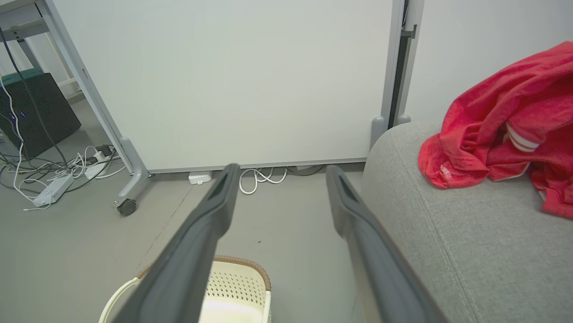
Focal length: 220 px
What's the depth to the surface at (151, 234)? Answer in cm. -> 73.0 centimetres
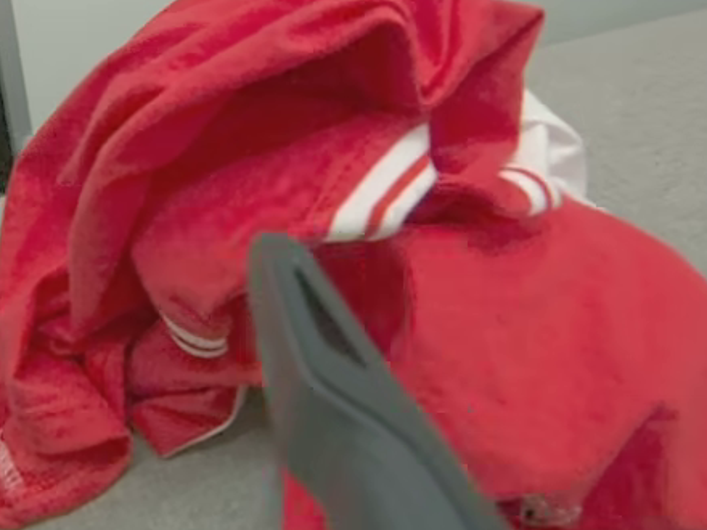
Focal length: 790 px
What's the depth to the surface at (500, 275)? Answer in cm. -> 21.5 centimetres
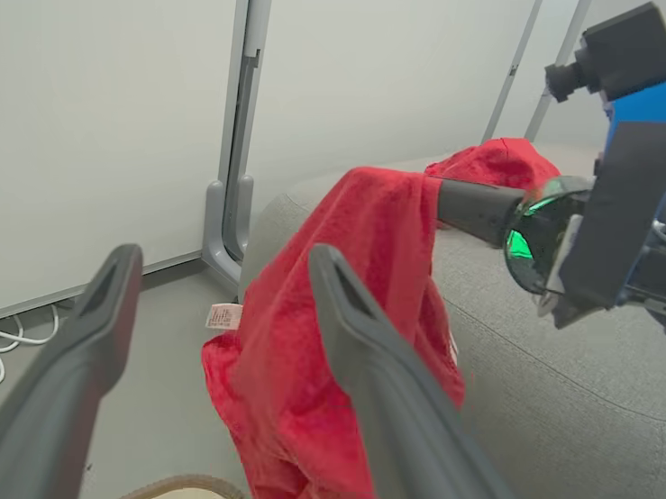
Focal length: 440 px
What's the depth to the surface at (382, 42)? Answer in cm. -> 102.4 centimetres
